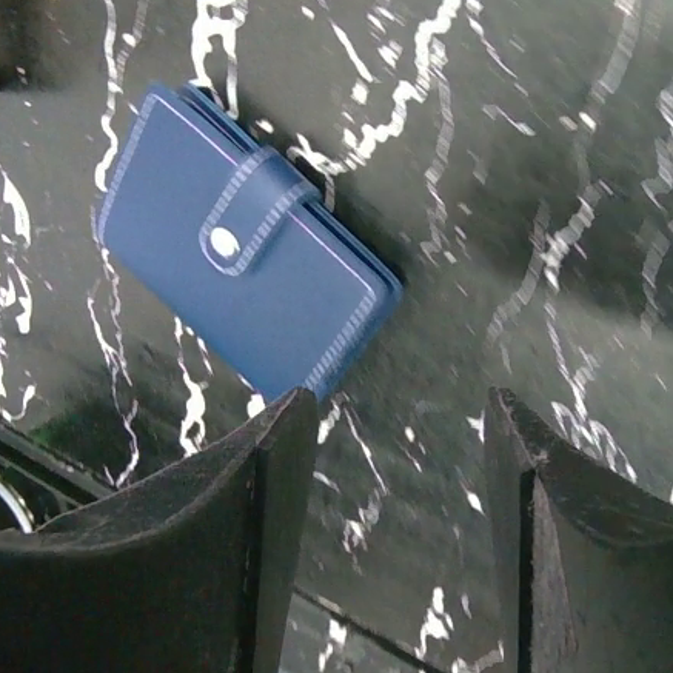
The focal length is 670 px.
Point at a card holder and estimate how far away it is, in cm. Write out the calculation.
Location: (219, 227)
Edges: (127, 140), (356, 356)
Apparent span = √((356 - 127)² + (356 - 140)²) = 315 px
Actual span ≈ 10.6 cm
Distance = focal length · actual span / apparent span = 670 · 10.6 / 315 = 22.5 cm
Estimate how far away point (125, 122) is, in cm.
24.6
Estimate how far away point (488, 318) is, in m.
0.215
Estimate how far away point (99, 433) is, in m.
0.332
